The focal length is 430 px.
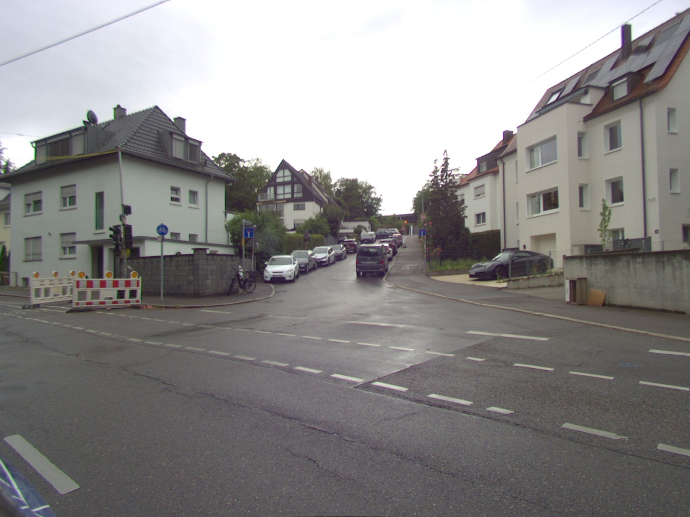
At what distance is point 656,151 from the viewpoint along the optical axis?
21.3m

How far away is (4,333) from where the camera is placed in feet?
32.6

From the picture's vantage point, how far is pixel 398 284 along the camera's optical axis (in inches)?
911

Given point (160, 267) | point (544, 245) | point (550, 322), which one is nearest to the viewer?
point (550, 322)

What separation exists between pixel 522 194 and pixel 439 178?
20.8 feet

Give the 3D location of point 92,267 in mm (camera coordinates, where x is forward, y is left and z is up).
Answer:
(25426, 14923, -519)

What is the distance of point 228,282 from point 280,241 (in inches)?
429

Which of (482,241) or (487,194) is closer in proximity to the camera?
(482,241)

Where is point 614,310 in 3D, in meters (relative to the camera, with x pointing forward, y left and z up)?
(11.46, -7.19, -1.35)

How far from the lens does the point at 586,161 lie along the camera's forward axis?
25.2 meters

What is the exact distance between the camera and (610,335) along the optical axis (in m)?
7.81

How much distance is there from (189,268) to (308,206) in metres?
51.6

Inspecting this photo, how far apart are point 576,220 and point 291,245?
66.9 ft

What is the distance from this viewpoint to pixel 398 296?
17.0 meters

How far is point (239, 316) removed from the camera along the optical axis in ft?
41.4

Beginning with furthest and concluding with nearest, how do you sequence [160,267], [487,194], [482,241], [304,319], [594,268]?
[487,194], [482,241], [160,267], [594,268], [304,319]

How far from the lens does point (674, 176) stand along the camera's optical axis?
71.8ft

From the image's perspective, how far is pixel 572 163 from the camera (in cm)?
2492

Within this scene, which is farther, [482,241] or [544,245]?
[482,241]

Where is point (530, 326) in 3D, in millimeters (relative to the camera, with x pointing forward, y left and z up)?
(8957, -3873, -1388)

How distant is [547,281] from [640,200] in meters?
8.75

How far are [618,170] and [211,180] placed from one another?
24848mm

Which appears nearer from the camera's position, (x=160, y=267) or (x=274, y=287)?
(x=160, y=267)
